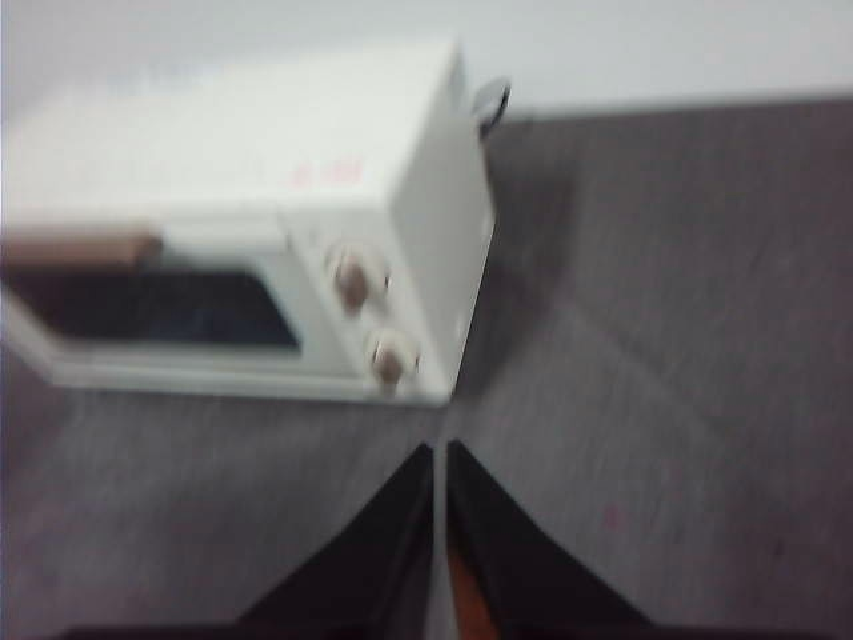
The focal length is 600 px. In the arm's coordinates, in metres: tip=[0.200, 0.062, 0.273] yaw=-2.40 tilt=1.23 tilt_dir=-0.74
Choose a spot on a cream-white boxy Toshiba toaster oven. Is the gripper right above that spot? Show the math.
Cream-white boxy Toshiba toaster oven: at (253, 227)
Where the gripper would land: below the picture
Offset right in the picture ≈ -0.117 m
Offset up in the picture ≈ 0.204 m
Picture right, in the arm's axes = (cos(yaw), sin(yaw)) = (cos(-2.40), sin(-2.40)) = (-0.737, -0.675)
Picture up, in the arm's axes = (-sin(yaw), cos(yaw)) = (0.675, -0.737)
Move = offset right · picture right + offset up · picture up = -0.117 · (-0.737, -0.675) + 0.204 · (0.675, -0.737) = (0.224, -0.071) m
Target = tip + move = (0.200, 0.062) + (0.224, -0.071) = (0.424, -0.009) m
Distance to move = √(0.224² + (-0.071)²) = 0.235 m
Lined up (within 0.02 m)? 0.235 ≥ 0.02, so no
